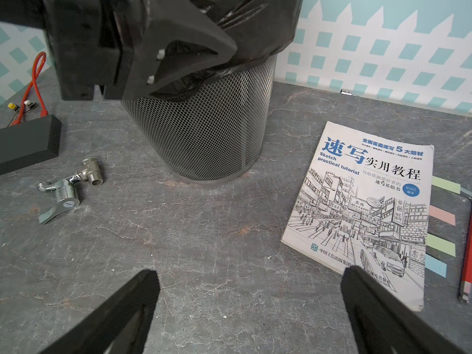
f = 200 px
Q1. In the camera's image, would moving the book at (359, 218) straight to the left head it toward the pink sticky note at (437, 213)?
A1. No.

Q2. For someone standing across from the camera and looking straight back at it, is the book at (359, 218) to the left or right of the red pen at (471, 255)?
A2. Right.

